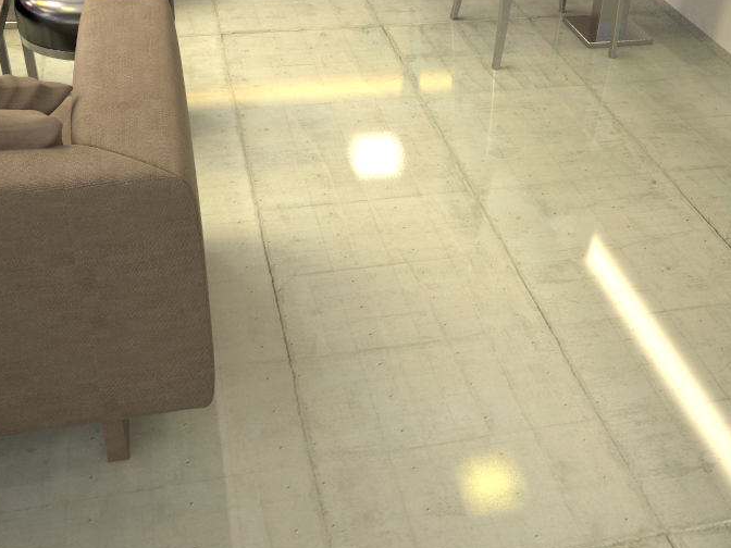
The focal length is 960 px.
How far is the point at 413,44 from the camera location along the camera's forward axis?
3405 millimetres

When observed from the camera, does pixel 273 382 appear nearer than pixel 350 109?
Yes

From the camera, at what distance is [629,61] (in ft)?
10.9

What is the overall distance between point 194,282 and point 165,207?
154 mm

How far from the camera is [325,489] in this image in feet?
5.86

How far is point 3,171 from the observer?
1459mm

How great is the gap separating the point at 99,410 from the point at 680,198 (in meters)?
1.67

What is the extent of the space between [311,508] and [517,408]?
0.48 metres

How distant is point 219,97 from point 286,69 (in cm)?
29

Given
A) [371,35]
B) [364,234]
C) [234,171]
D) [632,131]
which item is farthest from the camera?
[371,35]

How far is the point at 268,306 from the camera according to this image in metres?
2.21

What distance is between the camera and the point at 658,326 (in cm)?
217

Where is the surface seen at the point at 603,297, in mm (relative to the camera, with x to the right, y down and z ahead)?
(562, 55, 2252)

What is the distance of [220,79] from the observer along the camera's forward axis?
3.13m

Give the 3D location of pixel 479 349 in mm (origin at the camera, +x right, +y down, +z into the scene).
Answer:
(248, 164, 2098)

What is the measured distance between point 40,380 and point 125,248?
294mm

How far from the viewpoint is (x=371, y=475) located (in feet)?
5.95

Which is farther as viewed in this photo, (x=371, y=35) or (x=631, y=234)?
(x=371, y=35)

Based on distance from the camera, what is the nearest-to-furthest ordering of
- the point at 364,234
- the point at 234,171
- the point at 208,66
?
the point at 364,234 → the point at 234,171 → the point at 208,66

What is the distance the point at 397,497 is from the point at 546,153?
136cm

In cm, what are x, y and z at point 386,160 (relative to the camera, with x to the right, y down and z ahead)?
(6, -33, 274)

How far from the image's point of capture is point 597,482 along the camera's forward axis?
5.92 feet

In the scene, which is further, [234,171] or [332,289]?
[234,171]
